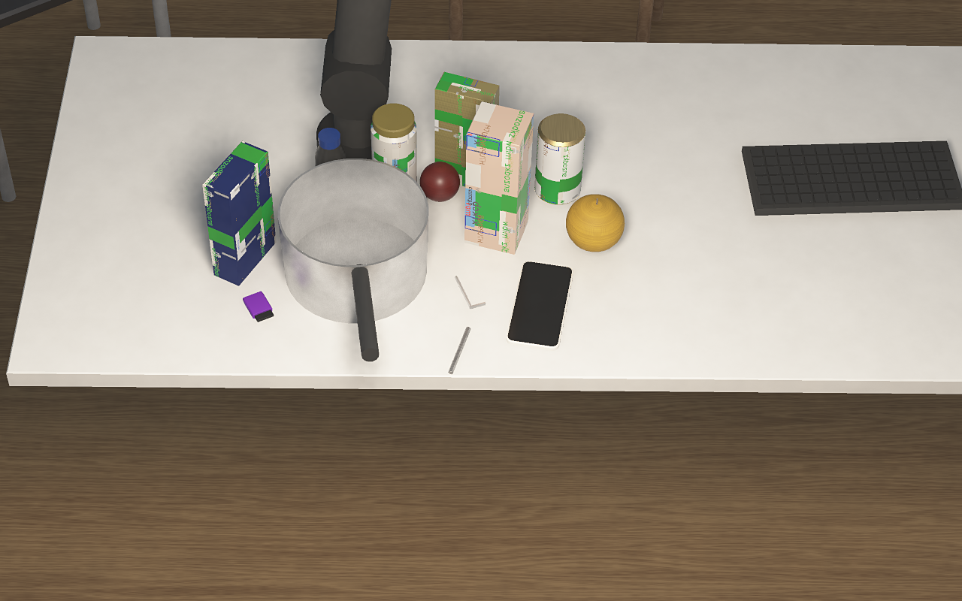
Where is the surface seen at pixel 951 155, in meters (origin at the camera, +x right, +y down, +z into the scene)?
(0.680, -0.209, 2.786)

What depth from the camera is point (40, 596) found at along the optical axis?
10.713 ft

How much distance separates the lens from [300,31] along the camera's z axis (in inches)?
166.66

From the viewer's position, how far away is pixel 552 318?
2572 mm

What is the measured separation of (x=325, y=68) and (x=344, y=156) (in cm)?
12.3

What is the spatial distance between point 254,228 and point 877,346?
84.7 cm

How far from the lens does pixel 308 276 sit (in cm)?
252.4

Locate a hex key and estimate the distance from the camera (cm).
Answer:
[466,296], 260.1 cm

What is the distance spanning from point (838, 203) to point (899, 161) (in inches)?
5.08

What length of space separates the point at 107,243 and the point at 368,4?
1.623 feet

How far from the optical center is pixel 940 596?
3.300 m

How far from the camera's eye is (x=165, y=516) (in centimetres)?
337.9

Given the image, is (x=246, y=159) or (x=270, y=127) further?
(x=270, y=127)

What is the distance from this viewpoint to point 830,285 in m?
2.632

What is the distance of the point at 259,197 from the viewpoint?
2.563 metres

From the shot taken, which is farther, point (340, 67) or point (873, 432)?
point (873, 432)

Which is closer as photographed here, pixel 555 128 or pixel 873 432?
pixel 555 128

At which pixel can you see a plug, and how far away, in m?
(258,306), 2.576 m

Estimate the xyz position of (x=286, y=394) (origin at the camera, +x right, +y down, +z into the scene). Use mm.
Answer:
(-359, 174, 3563)
